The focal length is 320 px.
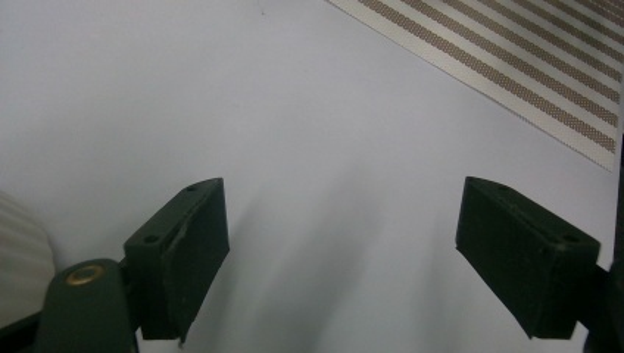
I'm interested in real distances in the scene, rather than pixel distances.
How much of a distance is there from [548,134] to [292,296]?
0.169 meters

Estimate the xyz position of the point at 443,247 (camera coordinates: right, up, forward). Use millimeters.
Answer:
(57, -31, 138)

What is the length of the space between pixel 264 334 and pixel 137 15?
6.20 inches

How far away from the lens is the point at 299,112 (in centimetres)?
15.2

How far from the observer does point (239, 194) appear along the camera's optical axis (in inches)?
5.08

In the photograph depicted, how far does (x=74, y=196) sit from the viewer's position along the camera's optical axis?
0.116 m

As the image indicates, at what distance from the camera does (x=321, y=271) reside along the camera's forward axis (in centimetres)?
12.3

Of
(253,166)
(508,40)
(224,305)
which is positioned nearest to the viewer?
(224,305)

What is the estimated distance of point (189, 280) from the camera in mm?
71

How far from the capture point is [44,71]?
0.439ft

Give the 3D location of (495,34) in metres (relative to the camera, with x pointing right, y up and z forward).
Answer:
(0.120, 0.094, 0.208)

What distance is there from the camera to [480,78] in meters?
0.187

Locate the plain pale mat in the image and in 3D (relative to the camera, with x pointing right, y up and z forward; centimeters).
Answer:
[295, 111], at (-0.8, 3.1, 15.1)

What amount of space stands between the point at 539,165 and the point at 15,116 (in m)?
0.242

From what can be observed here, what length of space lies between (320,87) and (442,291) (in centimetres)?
10.9

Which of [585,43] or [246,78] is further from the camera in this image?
[585,43]

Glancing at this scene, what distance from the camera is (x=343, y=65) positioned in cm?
17.0

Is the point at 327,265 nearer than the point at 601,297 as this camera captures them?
No
